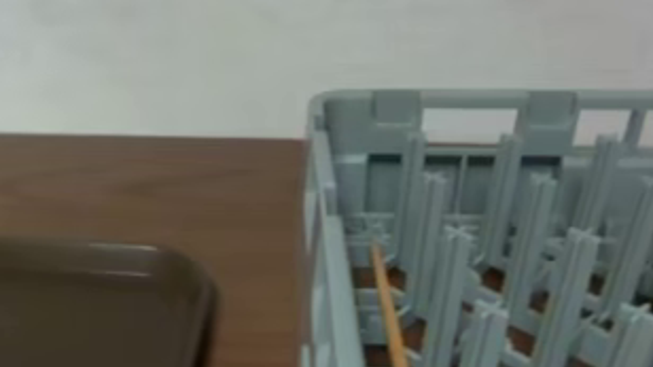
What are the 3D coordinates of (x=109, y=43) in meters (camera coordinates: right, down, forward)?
(-0.188, -0.121, 0.582)

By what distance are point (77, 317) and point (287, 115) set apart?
0.963ft

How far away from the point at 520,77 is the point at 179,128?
0.293 meters

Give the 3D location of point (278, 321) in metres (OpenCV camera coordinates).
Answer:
(-0.028, 0.079, 0.392)

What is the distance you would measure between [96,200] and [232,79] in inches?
6.50

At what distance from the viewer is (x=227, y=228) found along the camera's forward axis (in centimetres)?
48.0

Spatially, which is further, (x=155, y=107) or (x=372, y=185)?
(x=155, y=107)

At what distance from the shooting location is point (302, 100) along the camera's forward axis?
0.609m

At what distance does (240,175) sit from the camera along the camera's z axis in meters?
0.558

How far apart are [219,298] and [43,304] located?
10.5 cm

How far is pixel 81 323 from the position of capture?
14.72 inches

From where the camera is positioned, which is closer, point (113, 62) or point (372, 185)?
point (372, 185)

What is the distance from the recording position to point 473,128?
46.7cm

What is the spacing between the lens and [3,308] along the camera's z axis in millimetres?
380

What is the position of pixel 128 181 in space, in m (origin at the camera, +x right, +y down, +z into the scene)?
(-0.159, -0.002, 0.536)

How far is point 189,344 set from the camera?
356 millimetres

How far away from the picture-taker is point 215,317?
1.280 ft

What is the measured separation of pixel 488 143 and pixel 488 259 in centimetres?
7.9

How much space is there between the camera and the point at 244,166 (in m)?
0.570

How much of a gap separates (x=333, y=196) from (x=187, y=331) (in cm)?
12.2

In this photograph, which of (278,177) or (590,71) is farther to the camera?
(590,71)

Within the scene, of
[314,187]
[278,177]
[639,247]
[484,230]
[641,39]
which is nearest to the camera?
[314,187]

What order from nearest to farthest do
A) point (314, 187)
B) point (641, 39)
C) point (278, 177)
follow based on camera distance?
point (314, 187) → point (278, 177) → point (641, 39)
